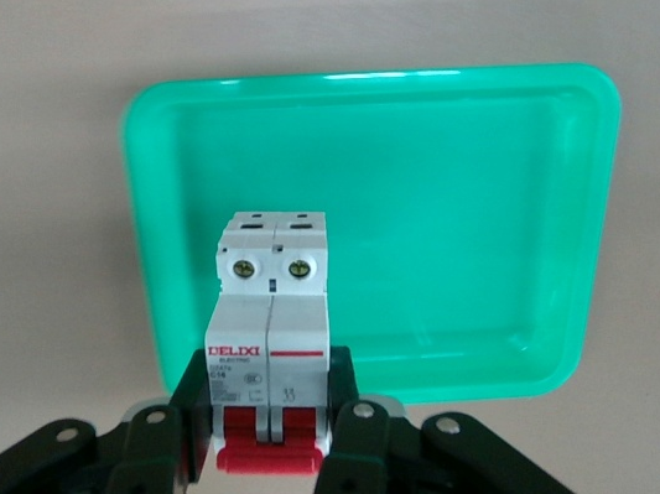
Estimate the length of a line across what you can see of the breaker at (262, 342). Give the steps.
Actual size ≈ 3.5 cm
Opposite edges: (206, 342), (328, 342)
Size in pixels = 328 - 206 = 122 px
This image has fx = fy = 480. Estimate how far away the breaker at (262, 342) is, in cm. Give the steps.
Distance = focal length × actual size / size in pixels = 480 × 3.5 / 122 = 13.8 cm
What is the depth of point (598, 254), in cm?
38.2
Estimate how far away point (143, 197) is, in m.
0.34
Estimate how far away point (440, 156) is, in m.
0.35
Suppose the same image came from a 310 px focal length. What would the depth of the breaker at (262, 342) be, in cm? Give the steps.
Distance = focal length × actual size / size in pixels = 310 × 3.5 / 122 = 8.9 cm
